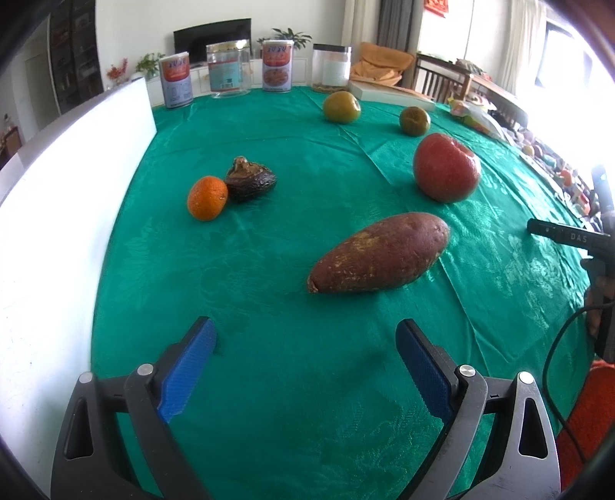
Prompt: Using the camera axes x right, y down, z forward, what are the x, y, z coordinates of the sweet potato in mm?
Response: (37, 3, 114)

Prompt: Give the 3D coordinates of the red apple relative to the camera origin, in mm, with the axis convention x right, y down, z forward.
Response: (118, -72, 163)

